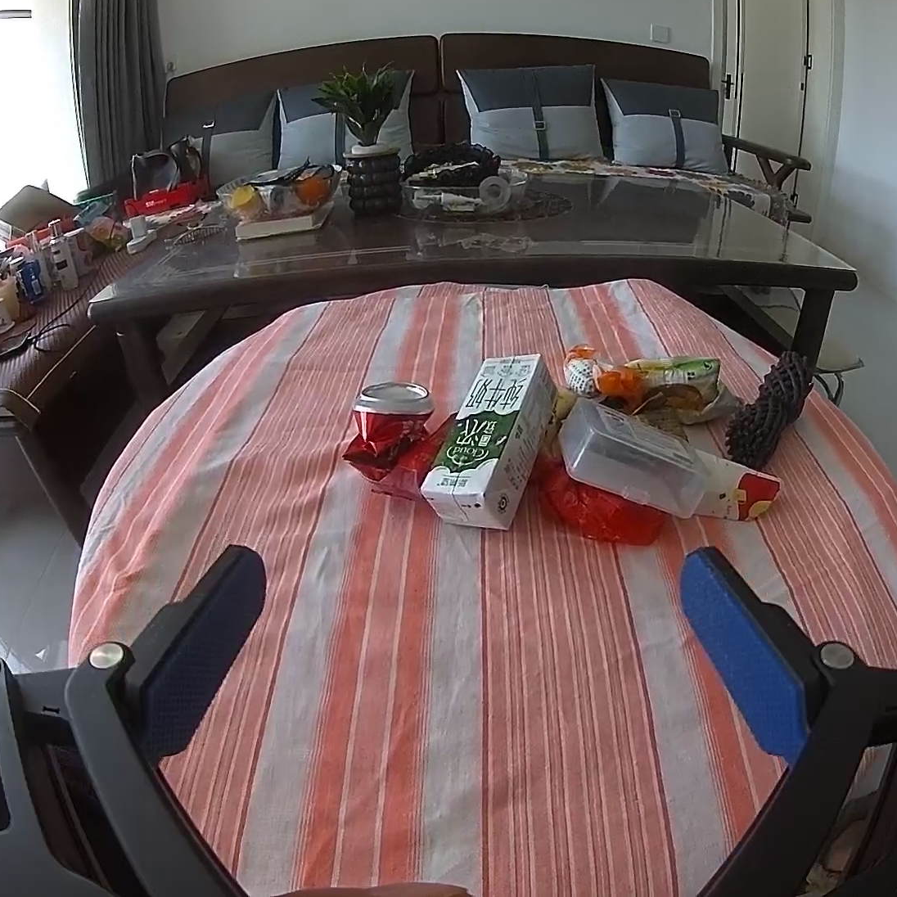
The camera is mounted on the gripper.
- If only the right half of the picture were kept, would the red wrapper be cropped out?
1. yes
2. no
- 2. no
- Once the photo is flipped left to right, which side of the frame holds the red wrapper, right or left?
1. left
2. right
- 1. left
